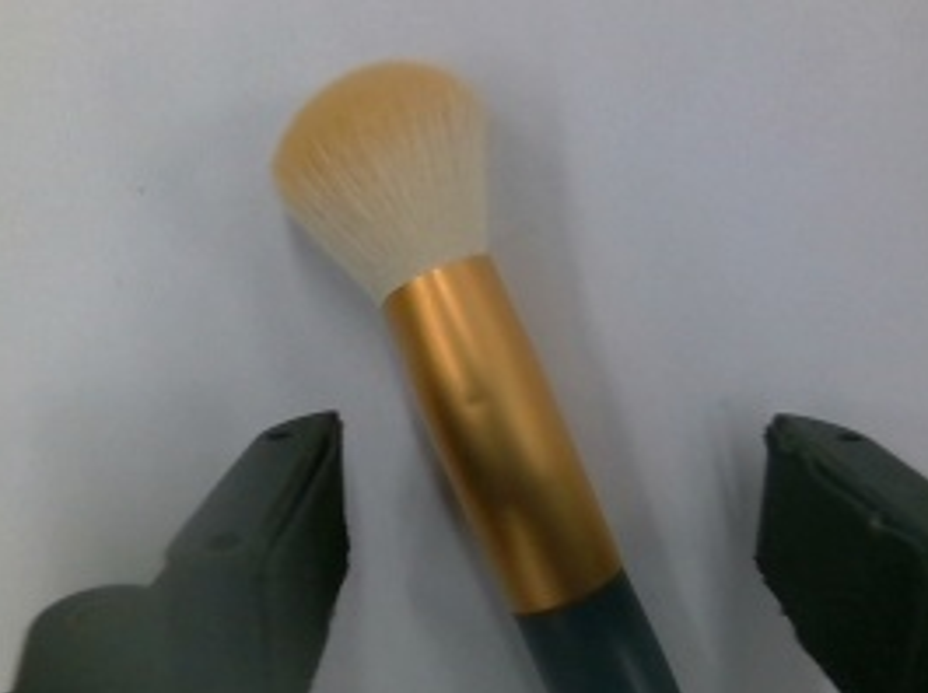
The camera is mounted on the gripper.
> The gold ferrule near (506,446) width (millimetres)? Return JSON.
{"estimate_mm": 16}
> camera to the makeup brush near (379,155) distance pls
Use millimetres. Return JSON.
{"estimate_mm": 93}
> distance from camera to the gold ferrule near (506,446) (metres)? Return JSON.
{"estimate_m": 0.097}
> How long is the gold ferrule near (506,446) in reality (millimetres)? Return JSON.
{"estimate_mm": 45}
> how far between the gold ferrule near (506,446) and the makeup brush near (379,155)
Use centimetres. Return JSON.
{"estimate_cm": 3.9}
